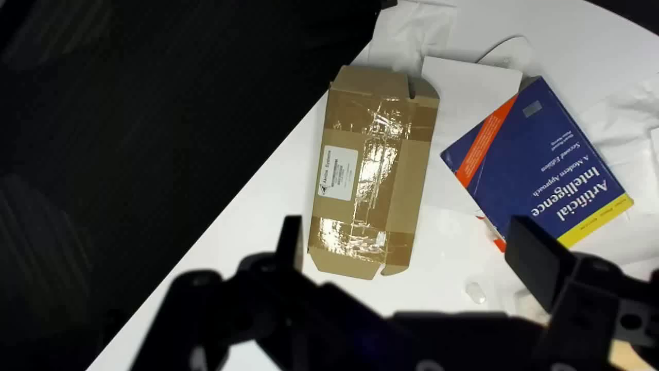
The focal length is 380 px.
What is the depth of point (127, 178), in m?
1.36
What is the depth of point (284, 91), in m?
1.26
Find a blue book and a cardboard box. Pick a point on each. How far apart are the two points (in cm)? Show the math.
Blue book: pixel (536, 150), depth ≈ 54.4 cm
Cardboard box: pixel (371, 174), depth ≈ 52.6 cm
Gap in the image plane ≈ 24.2 cm
Depth gap = 54.4 - 52.6 = 1.8 cm
Total distance = √(gap in the image plane² + depth gap²) = √(24.2² + 1.8²) = 24.3 cm
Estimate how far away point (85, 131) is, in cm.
132.4
